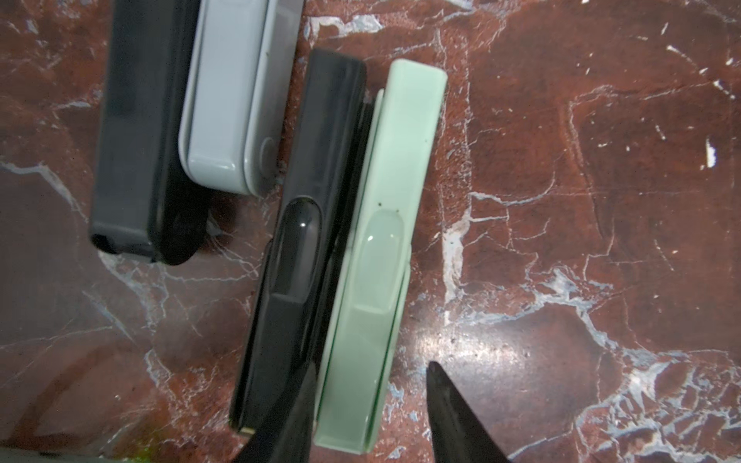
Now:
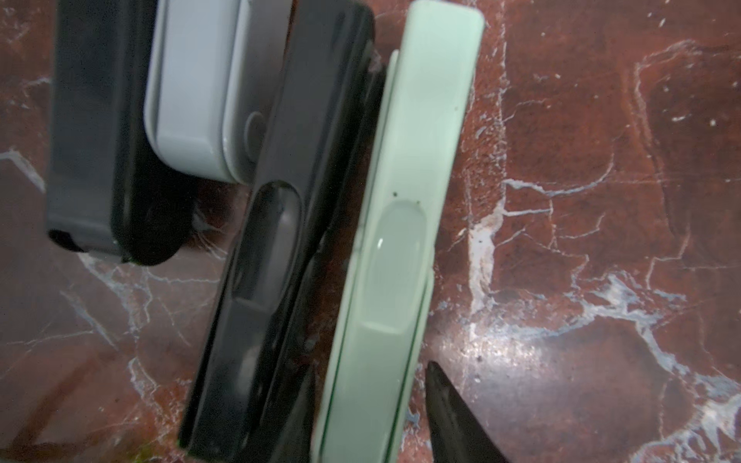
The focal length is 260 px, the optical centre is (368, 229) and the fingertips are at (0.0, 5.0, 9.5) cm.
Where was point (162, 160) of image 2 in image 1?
[190, 177]
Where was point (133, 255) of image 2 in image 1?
[163, 256]
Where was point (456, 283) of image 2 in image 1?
[432, 278]
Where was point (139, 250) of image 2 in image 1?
[167, 252]
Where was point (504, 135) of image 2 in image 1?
[470, 156]
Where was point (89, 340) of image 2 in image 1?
[108, 335]
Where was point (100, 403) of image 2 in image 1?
[117, 391]
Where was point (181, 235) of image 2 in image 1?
[198, 240]
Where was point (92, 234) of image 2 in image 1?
[130, 238]
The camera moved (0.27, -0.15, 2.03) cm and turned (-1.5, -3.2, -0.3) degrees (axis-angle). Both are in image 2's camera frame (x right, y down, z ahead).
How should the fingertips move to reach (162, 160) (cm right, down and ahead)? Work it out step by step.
Match in image 1: (190, 177)
Lens distortion: small
With the camera's turn undone = (190, 177) rotated by (1.5, 3.2, 0.3) degrees = (210, 171)
Shift in x = 210 - 162 = 48 px
Pixels from centre = 210 - 368 = -158 px
Depth = (focal length * move right - pixels from centre * move ahead) / shift = (260 * 0.27 - (-158) * 2.03) / 48 = (70.2 - (-320.74)) / 48 = 390.94 / 48 = 8.1 cm
Right of the camera ≈ -6.5 cm
Down from the camera ≈ -2.0 cm
Offset = (right, down, depth) - fingertips = (-6.5, -2.0, 8.1) - (0.0, 5.0, 9.5) = (-6.5, -7.0, -1.4) cm
Would the fingertips close on that exact spot? no
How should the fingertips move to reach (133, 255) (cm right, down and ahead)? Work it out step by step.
Match in image 1: (163, 256)
Lens distortion: small
With the camera's turn undone = (163, 256) rotated by (1.5, 3.2, 0.3) degrees = (186, 247)
Shift in x = 186 - 133 = 53 px
Pixels from centre = 186 - 368 = -182 px
Depth = (focal length * move right - pixels from centre * move ahead) / shift = (260 * 0.27 - (-182) * 2.03) / 53 = (70.2 - (-369.46)) / 53 = 439.66 / 53 = 8.3 cm
Right of the camera = (x - centre x) * depth / focal length = (133 - 368) * 8.3 / 260 = -7.5 cm
Down from the camera = (y - centre y) * depth / focal length = (255 - 229) * 8.3 / 260 = 0.8 cm
Offset = (right, down, depth) - fingertips = (-7.5, 0.8, 8.3) - (0.0, 5.0, 9.5) = (-7.5, -4.2, -1.2) cm
Would the fingertips close on that exact spot? no
